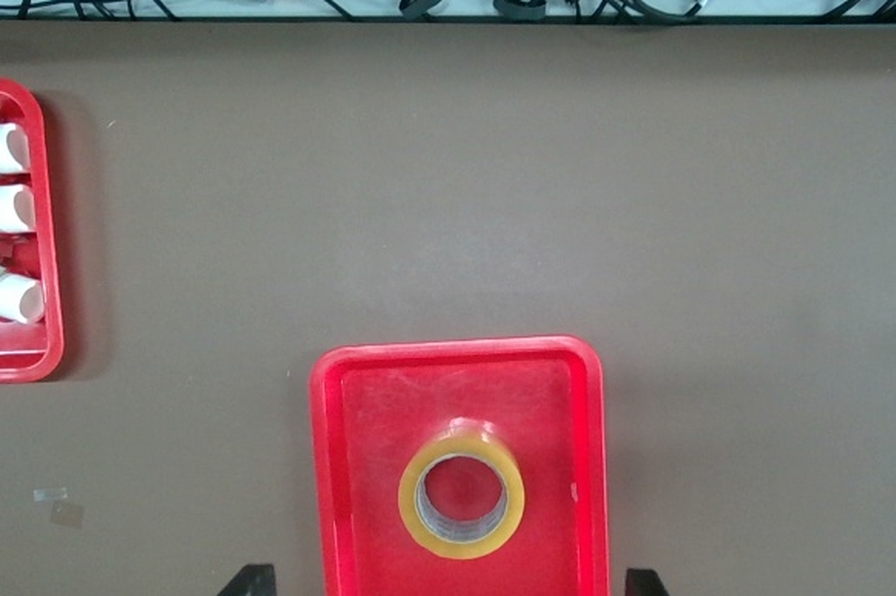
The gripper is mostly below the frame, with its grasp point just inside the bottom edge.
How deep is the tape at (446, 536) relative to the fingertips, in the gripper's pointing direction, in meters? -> 0.360m
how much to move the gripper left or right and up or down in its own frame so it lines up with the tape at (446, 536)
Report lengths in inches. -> left 1.2in, down 5.4in
